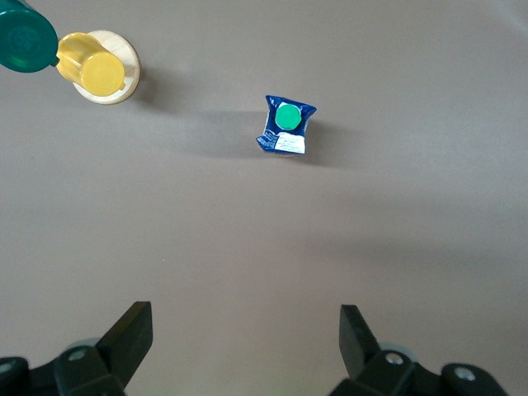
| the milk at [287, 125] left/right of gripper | Right |
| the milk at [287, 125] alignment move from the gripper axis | Right by 3.7 centimeters; up by 13.7 centimeters |
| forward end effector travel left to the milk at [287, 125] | 25.9 centimeters |
